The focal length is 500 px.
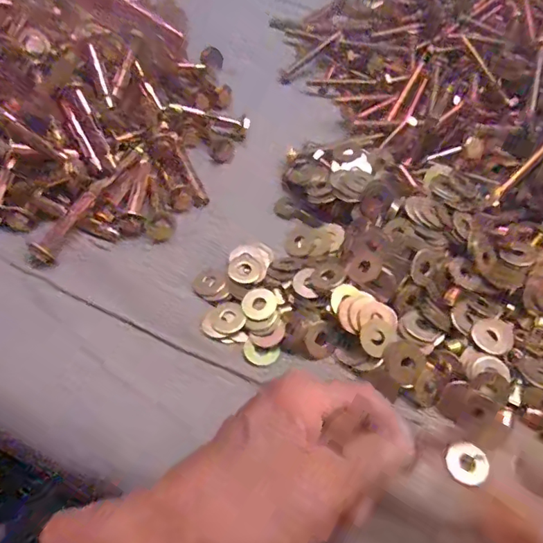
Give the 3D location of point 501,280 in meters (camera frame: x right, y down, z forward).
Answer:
(0.134, 0.005, 0.290)

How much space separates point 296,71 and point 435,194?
197 mm

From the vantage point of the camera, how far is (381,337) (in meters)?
0.275

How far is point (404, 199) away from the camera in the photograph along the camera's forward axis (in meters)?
0.310

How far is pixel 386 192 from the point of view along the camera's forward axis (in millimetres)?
318

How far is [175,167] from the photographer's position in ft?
1.170

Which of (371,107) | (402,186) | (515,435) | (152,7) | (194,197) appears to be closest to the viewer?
(515,435)

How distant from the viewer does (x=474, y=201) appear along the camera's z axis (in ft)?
1.017

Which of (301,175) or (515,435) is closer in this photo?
(515,435)

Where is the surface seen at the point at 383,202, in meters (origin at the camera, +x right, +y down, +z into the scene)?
(0.071, -0.044, 0.314)

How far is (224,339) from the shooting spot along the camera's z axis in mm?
292

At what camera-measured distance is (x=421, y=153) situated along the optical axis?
0.344m

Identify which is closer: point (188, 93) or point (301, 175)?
point (301, 175)

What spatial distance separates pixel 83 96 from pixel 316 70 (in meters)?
0.200

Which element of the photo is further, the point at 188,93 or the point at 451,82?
the point at 188,93

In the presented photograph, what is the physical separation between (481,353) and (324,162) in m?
0.166

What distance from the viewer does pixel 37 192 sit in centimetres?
32.6

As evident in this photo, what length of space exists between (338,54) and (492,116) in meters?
0.150

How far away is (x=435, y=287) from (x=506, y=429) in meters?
0.084

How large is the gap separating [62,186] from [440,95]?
0.276 metres

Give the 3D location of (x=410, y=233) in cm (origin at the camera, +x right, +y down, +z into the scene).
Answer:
(8.3, -2.3, 29.8)

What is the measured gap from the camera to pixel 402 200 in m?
0.311

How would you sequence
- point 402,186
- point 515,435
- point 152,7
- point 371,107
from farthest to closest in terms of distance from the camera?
point 152,7 → point 371,107 → point 402,186 → point 515,435
